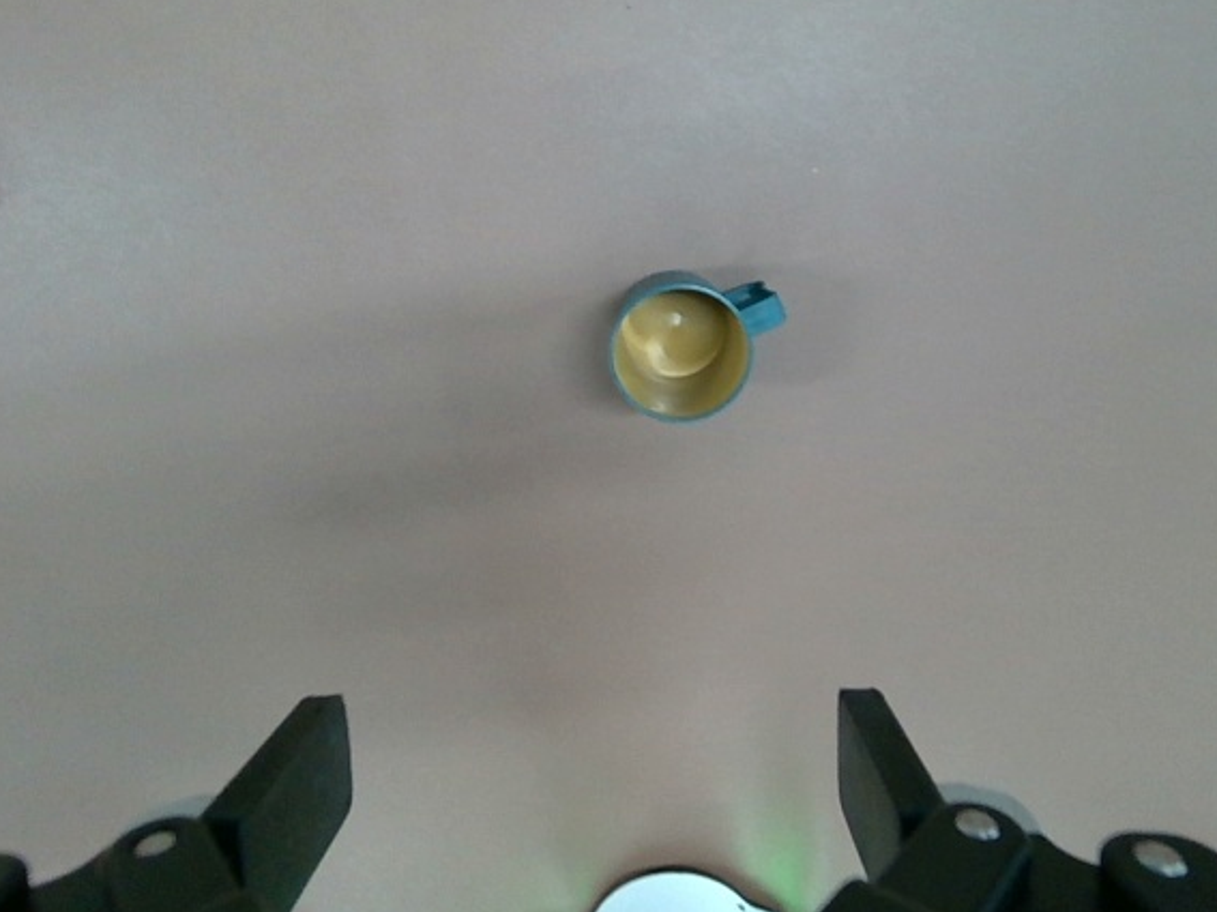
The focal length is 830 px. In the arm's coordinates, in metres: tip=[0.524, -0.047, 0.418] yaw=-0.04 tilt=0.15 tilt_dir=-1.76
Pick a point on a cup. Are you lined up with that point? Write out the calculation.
Cup: pixel (683, 335)
Where the gripper would land: (640, 334)
Offset right in the image ≈ 0.029 m
Offset up in the image ≈ -0.001 m
Image right, in the arm's axes = (cos(yaw), sin(yaw)) = (cos(-0.04), sin(-0.04)) = (0.999, -0.040)
Image up, in the arm's axes = (-sin(yaw), cos(yaw)) = (0.040, 0.999)
Move = offset right · image right + offset up · image up = 0.029 · (0.999, -0.040) + (-0.001) · (0.040, 0.999) = (0.029, -0.002) m
Target = tip + move = (0.524, -0.047) + (0.029, -0.002) = (0.553, -0.049) m
Length of the move = √(0.029² + (-0.002)²) = 0.029 m
Lined up (within 0.02 m)? 0.029 ≥ 0.02, so no
